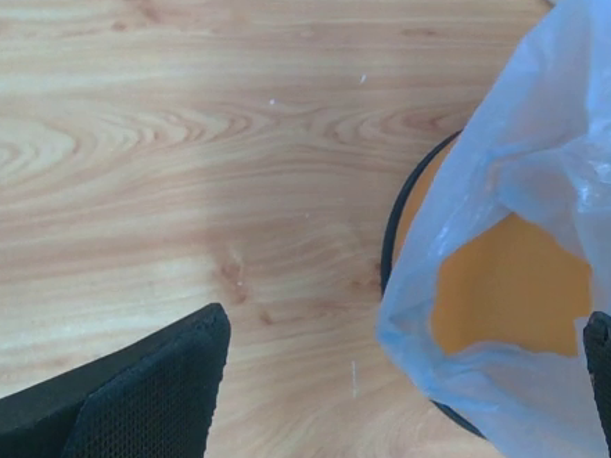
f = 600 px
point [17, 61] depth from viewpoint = 38.4 cm
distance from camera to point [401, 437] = 36.8 cm
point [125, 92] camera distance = 38.8 cm
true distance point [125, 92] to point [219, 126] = 5.9 cm
